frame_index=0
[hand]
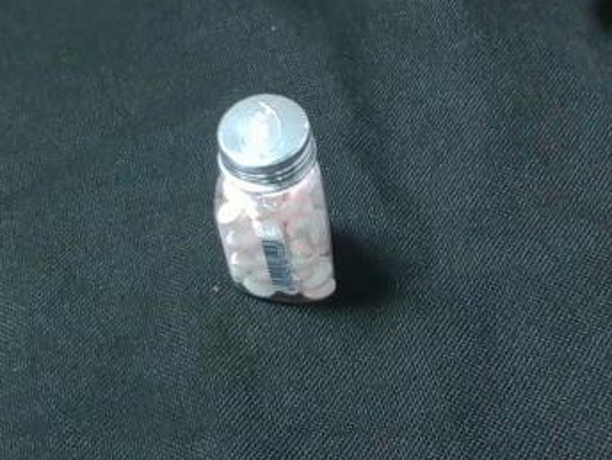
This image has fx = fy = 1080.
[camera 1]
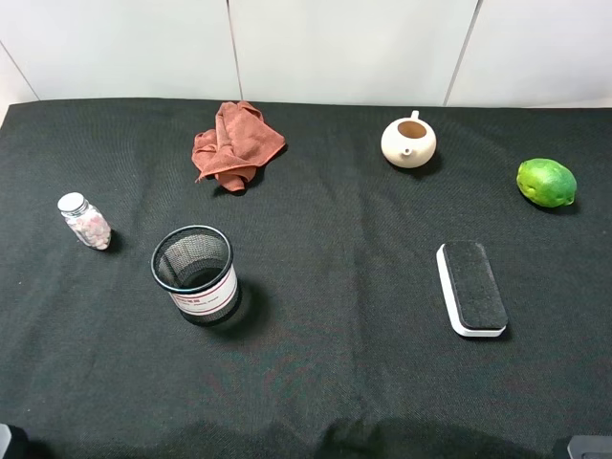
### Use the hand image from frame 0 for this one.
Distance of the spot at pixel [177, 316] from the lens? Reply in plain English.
Looking through the camera, the spot at pixel [177, 316] is about 41.5 cm away.

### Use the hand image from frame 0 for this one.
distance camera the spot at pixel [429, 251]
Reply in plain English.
The distance from the camera to the spot at pixel [429, 251] is 42.5 cm.

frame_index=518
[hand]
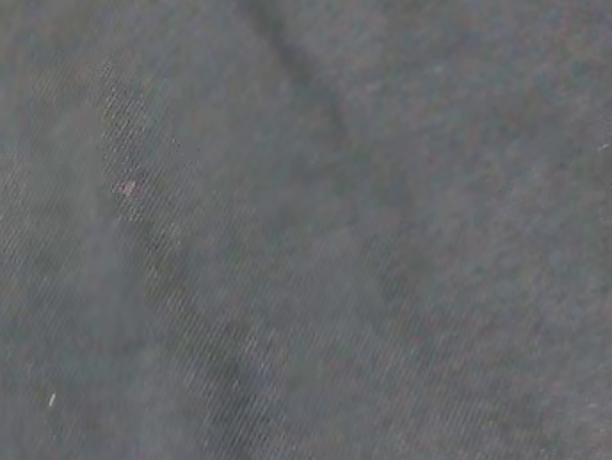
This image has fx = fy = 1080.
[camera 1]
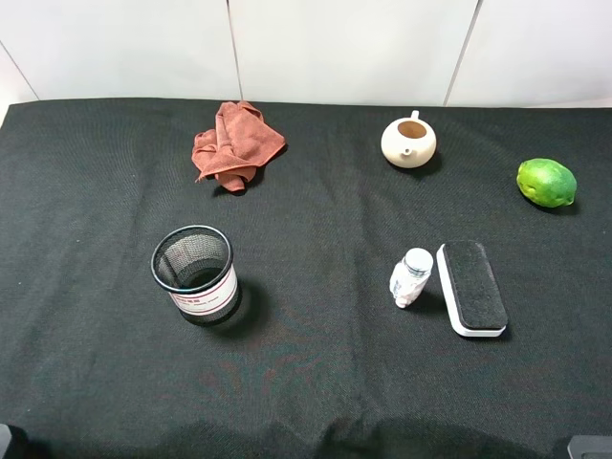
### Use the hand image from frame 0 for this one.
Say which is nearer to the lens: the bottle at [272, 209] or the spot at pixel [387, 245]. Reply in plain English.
Of the bottle at [272, 209] and the spot at pixel [387, 245], the shallower in depth is the bottle at [272, 209].

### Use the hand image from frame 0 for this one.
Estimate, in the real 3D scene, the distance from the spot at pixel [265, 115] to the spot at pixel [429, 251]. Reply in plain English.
distance from the spot at pixel [265, 115] to the spot at pixel [429, 251] is roughly 9.9 cm

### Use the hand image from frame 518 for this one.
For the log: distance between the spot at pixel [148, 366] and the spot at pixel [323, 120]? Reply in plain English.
Measured point to point, the spot at pixel [148, 366] and the spot at pixel [323, 120] are 11.3 cm apart.

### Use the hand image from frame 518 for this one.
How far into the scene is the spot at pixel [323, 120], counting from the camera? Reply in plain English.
The camera is separated from the spot at pixel [323, 120] by 41.4 cm.

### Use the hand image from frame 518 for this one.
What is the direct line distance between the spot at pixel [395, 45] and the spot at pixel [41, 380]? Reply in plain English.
The direct distance between the spot at pixel [395, 45] and the spot at pixel [41, 380] works out to 18.3 cm.

